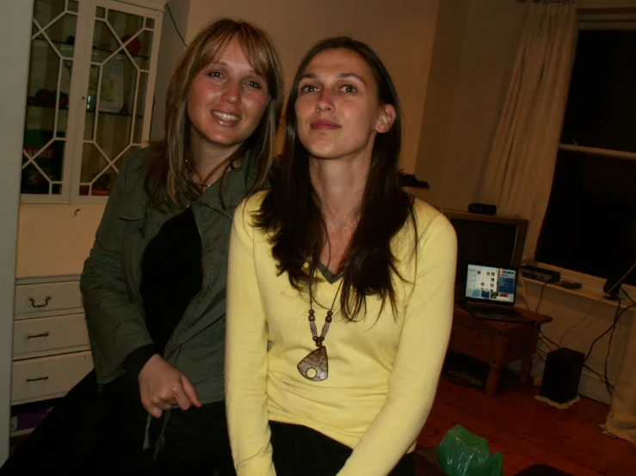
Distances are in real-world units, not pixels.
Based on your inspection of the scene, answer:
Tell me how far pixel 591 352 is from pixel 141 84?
3.26 metres

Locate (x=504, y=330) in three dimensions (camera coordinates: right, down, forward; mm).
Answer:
(1138, 564, 3486)

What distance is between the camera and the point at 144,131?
3.05 m

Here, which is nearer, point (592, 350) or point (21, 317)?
point (21, 317)

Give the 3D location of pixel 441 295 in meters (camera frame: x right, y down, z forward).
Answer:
(0.27, 0.13, 1.24)

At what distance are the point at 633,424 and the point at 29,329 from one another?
3174 millimetres

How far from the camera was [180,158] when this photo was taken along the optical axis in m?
1.48

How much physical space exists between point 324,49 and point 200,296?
67cm

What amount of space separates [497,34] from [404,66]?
759mm

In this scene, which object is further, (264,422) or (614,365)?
(614,365)

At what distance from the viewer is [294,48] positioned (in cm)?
340

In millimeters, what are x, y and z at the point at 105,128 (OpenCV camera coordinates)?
(-1090, -562, 2932)

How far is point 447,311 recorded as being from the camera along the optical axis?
4.11 feet

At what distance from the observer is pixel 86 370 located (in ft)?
7.86

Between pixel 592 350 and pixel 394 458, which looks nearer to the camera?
pixel 394 458

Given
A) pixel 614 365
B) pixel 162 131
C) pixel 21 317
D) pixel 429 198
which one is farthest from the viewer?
pixel 429 198

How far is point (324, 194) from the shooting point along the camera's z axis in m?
1.41

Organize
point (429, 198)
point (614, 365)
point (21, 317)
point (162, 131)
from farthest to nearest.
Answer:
point (429, 198) > point (614, 365) > point (162, 131) > point (21, 317)

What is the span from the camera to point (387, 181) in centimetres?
140

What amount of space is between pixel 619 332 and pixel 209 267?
10.6ft

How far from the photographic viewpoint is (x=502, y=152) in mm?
4113

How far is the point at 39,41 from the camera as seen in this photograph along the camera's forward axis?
2633 mm

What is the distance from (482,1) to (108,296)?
3.86 m
